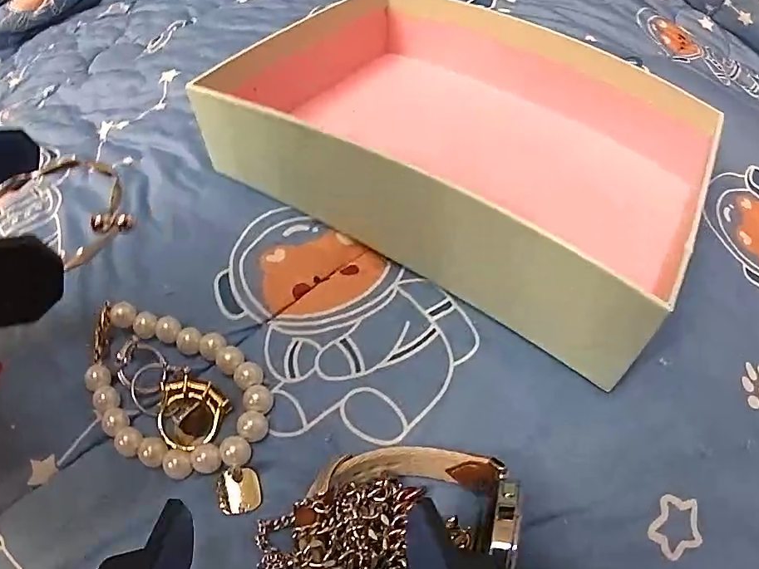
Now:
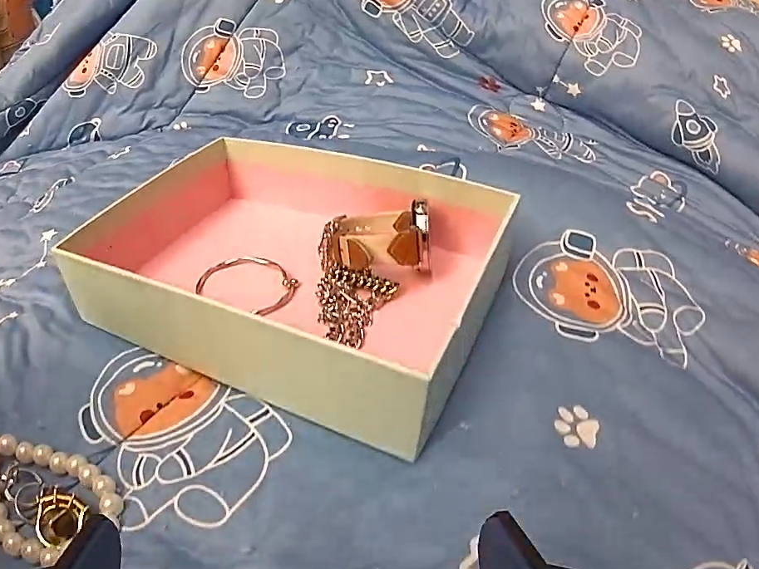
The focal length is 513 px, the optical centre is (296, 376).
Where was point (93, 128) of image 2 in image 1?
out of view
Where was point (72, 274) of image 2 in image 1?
[209, 114]
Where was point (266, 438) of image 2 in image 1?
[449, 337]
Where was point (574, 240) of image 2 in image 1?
[757, 178]
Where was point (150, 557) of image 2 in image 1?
[310, 474]
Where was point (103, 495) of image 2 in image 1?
[248, 387]
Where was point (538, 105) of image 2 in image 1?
[705, 23]
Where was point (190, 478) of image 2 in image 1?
[360, 377]
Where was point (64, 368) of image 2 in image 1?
[194, 225]
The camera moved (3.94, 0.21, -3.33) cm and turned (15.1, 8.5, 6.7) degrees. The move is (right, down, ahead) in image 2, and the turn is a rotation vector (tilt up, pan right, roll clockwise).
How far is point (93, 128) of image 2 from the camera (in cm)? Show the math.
Same point in image 1: out of view, so can't triangulate
Estimated depth: about 46.6 cm
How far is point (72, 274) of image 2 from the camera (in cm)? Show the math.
Same point in image 1: (209, 114)
Lens distortion: too large to triangulate
Estimated depth: about 23.5 cm
